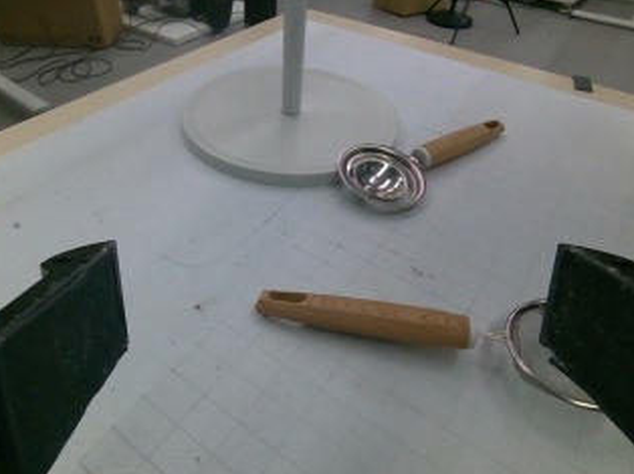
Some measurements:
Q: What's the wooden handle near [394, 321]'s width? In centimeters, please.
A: Around 2.0 centimeters across.
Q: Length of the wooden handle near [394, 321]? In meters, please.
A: I make the wooden handle near [394, 321] about 0.116 meters.
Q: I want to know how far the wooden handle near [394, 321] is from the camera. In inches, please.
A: 9.4 inches from the camera.
